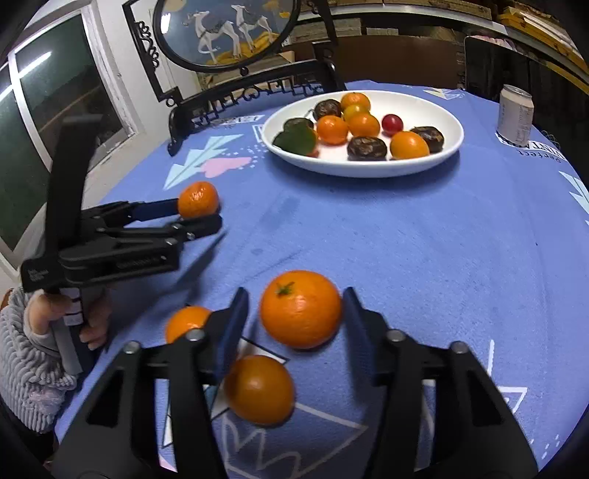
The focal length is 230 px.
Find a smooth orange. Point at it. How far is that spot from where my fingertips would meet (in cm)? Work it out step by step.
Where the fingertips would meet: pixel (296, 295), depth ≈ 12.9 cm
Smooth orange: pixel (301, 303), depth ≈ 10.4 cm
Ahead = object depth − fingertip depth = 10.4 − 12.9 = -2.5 cm
Right of the fingertips ≈ 0.2 cm
Down from the fingertips ≈ -0.3 cm
Total distance = √(ahead² + right² + down²) = √((-2.5)² + 0.2² + (-0.3)²) = 2.5 cm
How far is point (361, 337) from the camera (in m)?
0.081
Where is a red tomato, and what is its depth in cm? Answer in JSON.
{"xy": [391, 122], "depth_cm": 22.9}
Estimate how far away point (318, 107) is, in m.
0.289
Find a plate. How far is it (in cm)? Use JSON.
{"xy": [418, 112], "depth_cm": 26.5}
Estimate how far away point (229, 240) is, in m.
0.193
